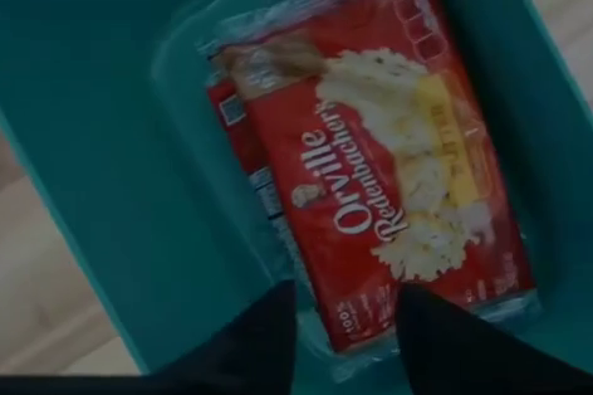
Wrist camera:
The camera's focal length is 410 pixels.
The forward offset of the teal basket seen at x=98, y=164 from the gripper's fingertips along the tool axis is 53 mm.
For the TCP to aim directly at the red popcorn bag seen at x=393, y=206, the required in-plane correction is 24 mm right and 4 mm up.
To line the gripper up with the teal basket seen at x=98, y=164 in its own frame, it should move 91 mm left and 27 mm up.
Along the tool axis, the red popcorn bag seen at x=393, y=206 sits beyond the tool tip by 74 mm.
